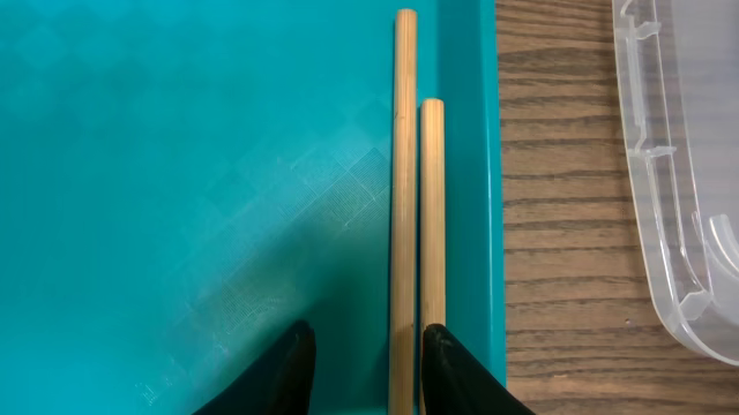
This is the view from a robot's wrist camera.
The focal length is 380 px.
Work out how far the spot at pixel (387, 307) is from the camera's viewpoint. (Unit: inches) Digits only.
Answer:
4.6
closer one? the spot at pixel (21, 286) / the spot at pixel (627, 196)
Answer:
spot at pixel (21, 286)
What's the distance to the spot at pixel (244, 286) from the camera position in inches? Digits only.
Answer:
4.5
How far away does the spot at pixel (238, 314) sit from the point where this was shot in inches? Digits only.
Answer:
4.4
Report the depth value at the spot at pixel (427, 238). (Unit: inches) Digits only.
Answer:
4.6
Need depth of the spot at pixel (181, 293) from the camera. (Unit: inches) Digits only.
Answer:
4.4
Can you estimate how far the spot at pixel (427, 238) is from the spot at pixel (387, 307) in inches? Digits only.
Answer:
1.0
